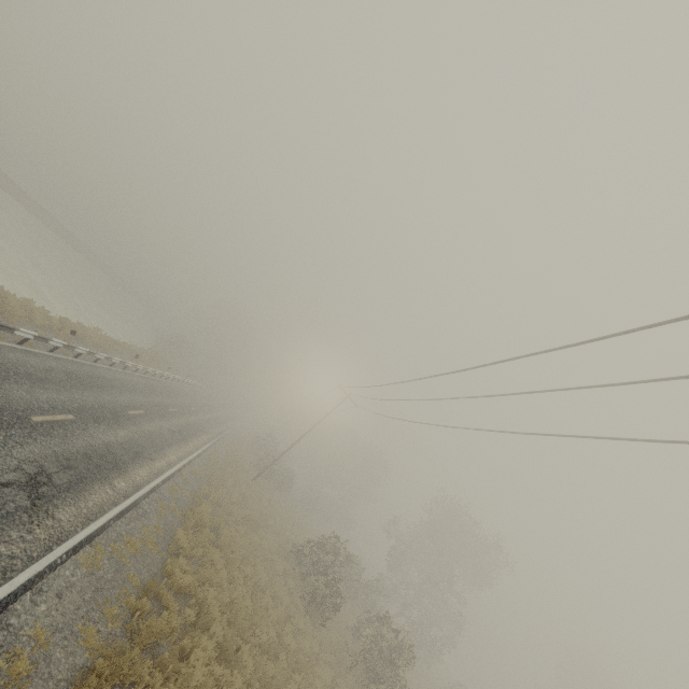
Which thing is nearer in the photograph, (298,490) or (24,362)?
(24,362)

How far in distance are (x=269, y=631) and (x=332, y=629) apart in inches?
302

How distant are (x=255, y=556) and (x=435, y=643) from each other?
24795 mm

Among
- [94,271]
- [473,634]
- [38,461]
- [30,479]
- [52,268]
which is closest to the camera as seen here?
[30,479]

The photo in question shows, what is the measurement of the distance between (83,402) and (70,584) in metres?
8.42

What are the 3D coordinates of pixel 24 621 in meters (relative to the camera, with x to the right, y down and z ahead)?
(-5.64, 4.88, 6.07)

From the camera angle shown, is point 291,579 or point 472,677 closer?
point 291,579

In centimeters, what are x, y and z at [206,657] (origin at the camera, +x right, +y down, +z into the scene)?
(-364, 823, 906)

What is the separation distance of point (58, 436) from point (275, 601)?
11534mm

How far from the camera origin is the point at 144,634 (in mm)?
7688

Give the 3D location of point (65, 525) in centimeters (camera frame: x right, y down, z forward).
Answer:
(-671, 436, 827)

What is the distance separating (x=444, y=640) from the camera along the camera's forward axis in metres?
31.8

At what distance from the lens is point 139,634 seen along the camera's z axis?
7.52 m

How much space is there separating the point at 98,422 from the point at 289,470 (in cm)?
3043

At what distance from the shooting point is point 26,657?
18.4 feet

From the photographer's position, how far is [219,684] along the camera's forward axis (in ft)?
29.6

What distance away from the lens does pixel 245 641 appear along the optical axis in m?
11.7

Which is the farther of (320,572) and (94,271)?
(94,271)

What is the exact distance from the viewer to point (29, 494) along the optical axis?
799cm

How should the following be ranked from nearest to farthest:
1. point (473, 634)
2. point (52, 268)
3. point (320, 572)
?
1. point (320, 572)
2. point (52, 268)
3. point (473, 634)
